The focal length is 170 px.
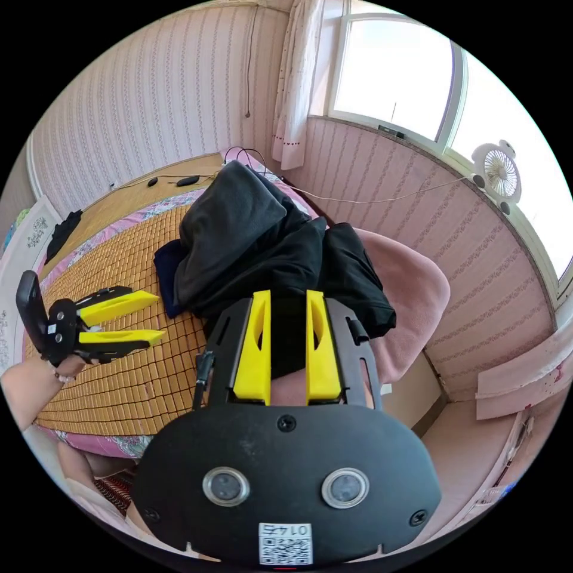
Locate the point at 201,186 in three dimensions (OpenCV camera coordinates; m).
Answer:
(-0.506, -0.633, 0.816)

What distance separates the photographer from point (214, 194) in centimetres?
34.2

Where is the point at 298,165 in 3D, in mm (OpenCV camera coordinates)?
(131, -1327, 1469)

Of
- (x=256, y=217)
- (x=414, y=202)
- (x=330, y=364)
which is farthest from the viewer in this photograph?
(x=414, y=202)

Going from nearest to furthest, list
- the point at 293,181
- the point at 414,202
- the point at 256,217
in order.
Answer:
the point at 256,217 < the point at 414,202 < the point at 293,181

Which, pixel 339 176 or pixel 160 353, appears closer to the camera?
pixel 160 353

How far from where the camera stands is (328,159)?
3.902ft

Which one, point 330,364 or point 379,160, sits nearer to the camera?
point 330,364

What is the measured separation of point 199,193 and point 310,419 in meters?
1.047

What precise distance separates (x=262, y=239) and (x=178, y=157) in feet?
5.666

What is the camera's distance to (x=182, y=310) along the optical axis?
0.408 metres

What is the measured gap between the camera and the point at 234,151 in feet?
4.072

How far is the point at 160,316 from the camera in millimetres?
399

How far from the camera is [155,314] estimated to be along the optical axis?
40.0 centimetres

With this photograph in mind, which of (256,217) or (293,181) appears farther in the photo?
(293,181)

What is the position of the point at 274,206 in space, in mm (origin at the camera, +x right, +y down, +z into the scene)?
(-25, -190, 345)

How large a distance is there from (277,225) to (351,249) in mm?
176

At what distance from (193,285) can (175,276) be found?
9.3cm

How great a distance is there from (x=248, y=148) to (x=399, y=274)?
198.6 centimetres

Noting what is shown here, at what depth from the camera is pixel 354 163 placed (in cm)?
101.2

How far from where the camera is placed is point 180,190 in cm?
79.5

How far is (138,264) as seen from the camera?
489 millimetres

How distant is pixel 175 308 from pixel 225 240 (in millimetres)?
236
